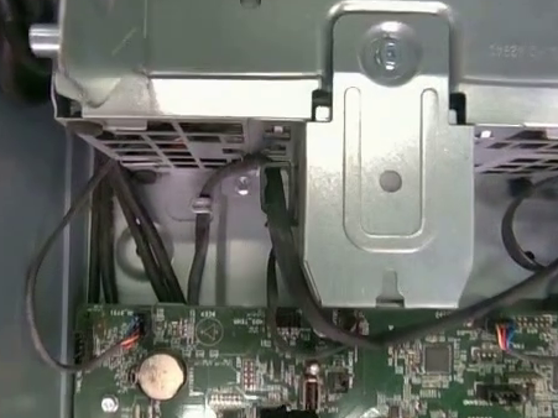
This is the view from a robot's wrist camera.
Not the pixel distance, the real one: how far is the point at (107, 191) from the round coin battery at (162, 374)?
about 4 inches
Not the pixel distance, the real one: how far is the point at (546, 361) from the point at (309, 63)?
about 7 inches
Not the pixel distance, the real one: how far is the point at (144, 315) from the point at (373, 124)?
about 5 inches
Not the pixel distance, the real one: how far is the point at (368, 83) from the grey metal bracket at (391, 162)?
about 1 inch
